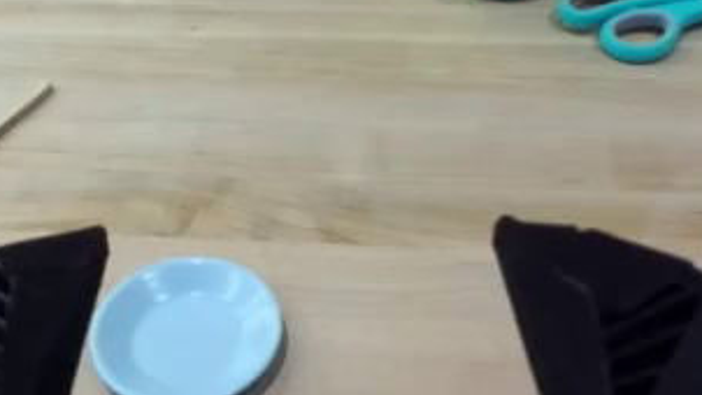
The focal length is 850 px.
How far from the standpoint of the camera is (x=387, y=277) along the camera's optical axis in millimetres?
386

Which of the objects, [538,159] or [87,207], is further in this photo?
[538,159]

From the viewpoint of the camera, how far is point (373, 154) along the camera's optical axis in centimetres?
45.2

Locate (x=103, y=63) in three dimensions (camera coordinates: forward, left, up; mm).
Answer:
(515, 153, 83)

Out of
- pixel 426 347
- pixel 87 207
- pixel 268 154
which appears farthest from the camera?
pixel 268 154

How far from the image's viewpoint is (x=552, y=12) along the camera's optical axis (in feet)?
1.857

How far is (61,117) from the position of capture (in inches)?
18.61

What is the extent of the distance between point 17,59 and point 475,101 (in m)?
0.282

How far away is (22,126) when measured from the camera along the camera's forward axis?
46.5 centimetres

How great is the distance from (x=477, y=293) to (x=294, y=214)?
96mm

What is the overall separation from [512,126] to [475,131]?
0.021 m

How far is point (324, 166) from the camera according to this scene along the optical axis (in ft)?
1.458

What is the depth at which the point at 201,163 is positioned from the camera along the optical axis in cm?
44.3

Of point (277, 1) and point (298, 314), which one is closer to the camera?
point (298, 314)

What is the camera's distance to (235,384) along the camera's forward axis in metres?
0.328

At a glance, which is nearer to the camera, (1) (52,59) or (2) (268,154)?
(2) (268,154)

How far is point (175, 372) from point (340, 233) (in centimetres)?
10.9

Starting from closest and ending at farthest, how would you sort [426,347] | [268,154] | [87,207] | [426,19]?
[426,347] < [87,207] < [268,154] < [426,19]

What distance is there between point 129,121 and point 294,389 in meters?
0.203

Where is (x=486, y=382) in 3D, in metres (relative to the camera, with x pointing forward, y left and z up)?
(0.346, -0.054, -0.073)

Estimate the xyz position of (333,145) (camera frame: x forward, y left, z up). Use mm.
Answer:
(456, 10, 28)

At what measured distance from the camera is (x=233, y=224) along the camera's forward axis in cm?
41.0

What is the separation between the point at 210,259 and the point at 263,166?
82 millimetres
